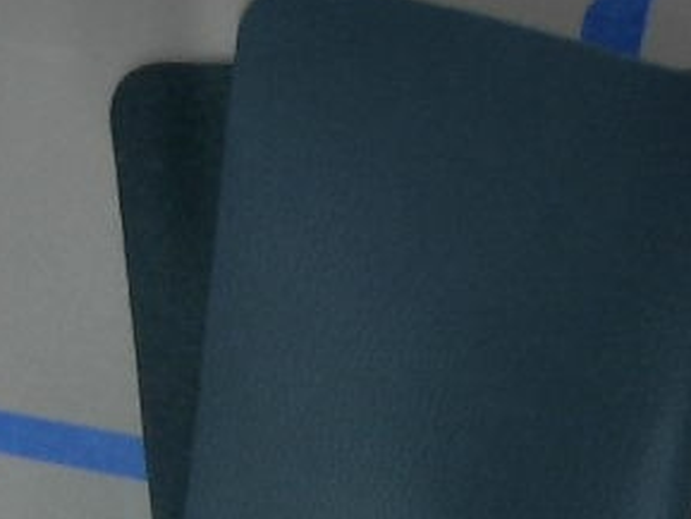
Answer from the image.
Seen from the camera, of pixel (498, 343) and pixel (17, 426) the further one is pixel (17, 426).
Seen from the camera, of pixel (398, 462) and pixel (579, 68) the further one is pixel (398, 462).
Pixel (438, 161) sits 18.2 cm from the camera.
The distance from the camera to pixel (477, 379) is 19.5 cm.
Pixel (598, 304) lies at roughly 18.6 cm from the camera.
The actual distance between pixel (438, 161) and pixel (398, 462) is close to 5.9 cm.
